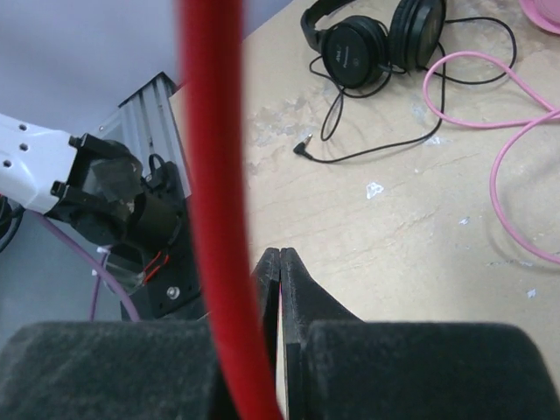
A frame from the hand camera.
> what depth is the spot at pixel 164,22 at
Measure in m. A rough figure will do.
Around 0.56 m.
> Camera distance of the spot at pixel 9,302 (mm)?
Close to 560 mm.
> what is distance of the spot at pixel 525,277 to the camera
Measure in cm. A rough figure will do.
27 cm from the camera.
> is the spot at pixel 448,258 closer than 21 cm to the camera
nope
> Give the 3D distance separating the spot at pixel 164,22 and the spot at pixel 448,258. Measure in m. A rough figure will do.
0.51 m or so.
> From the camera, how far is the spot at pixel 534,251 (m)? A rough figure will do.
It's about 0.27 m away.
